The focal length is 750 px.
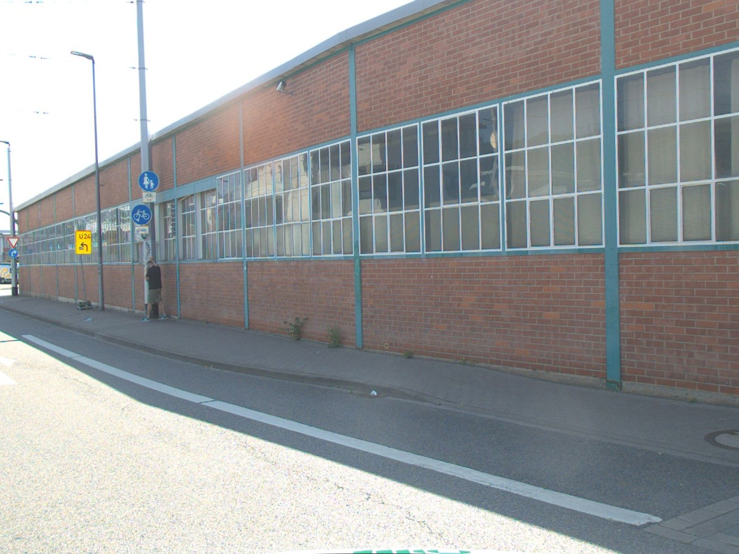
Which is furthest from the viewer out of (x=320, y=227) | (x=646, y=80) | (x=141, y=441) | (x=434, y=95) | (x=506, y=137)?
(x=320, y=227)

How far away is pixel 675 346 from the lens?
844 centimetres

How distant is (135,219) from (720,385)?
58.1 feet

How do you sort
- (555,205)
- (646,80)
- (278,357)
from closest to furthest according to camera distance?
(646,80), (555,205), (278,357)

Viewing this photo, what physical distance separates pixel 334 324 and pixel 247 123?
5.56 metres

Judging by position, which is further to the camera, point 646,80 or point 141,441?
point 646,80

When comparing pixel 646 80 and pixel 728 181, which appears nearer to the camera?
pixel 728 181

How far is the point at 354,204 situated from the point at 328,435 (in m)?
6.25

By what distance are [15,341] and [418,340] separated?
12.1 m

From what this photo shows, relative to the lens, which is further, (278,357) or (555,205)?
(278,357)

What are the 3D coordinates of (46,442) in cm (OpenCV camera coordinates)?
(-312, 153, 722)

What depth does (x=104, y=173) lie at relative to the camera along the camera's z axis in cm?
2889

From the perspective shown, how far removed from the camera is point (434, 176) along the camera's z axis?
12273 millimetres

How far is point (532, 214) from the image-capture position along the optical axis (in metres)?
10.1

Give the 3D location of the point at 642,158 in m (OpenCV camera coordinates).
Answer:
(3.31, -1.37, 9.00)

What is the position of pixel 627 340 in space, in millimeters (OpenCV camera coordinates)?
(3080, 722, 8889)

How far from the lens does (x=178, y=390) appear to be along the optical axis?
1043cm

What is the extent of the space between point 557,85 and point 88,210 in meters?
26.2

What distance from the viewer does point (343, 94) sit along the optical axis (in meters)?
13.2

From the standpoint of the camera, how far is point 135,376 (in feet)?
39.4

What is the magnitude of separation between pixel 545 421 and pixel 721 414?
176cm

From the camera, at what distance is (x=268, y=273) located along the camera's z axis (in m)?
16.2

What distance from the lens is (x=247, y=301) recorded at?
56.3ft
